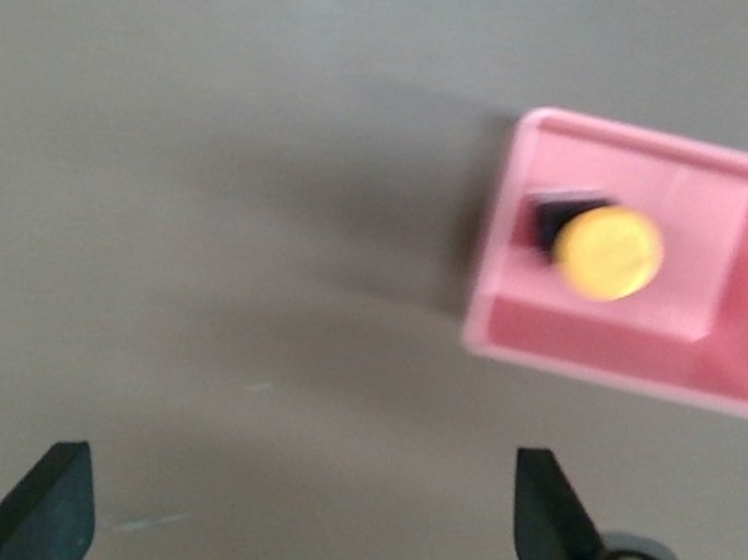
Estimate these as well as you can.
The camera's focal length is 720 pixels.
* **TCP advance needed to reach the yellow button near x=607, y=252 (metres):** 0.129
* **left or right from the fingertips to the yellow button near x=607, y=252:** right
